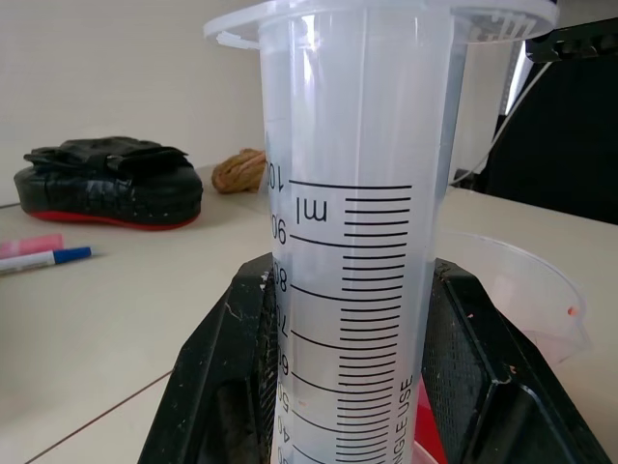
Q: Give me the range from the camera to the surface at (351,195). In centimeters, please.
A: About 6.6 centimeters.
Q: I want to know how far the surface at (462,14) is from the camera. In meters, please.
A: About 0.061 meters.
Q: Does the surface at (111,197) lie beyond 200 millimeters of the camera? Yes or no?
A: Yes
